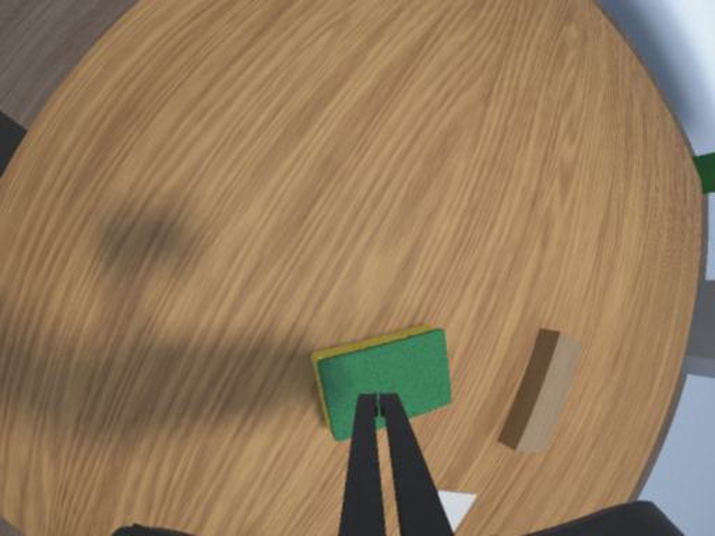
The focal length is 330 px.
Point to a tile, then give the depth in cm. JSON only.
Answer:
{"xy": [455, 504], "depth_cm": 27.9}

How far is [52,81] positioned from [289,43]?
4.835 feet

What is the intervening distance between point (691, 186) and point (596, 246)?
65.3 centimetres

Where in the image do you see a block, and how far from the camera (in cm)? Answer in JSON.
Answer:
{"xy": [541, 392], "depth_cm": 27.9}

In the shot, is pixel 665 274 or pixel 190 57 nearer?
pixel 190 57

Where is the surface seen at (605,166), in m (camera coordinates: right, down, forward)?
(0.360, -0.147, 0.375)

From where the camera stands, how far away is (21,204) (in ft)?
0.545

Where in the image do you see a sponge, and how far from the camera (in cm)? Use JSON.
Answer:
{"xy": [384, 370], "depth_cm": 22.9}

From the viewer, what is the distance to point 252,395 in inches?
8.91

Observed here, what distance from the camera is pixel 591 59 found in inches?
15.45

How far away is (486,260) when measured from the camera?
293 millimetres

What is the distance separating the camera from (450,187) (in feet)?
0.926

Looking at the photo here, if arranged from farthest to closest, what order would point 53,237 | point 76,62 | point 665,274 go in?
point 76,62
point 665,274
point 53,237

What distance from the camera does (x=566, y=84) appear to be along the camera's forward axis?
1.165ft

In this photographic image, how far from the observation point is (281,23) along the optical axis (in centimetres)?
23.6

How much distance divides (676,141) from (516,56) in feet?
2.158

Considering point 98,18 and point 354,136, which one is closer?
point 354,136

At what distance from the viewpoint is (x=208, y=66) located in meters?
0.217

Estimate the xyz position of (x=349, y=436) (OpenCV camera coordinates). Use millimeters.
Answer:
(-6, 122, 220)

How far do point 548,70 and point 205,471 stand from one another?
0.586m
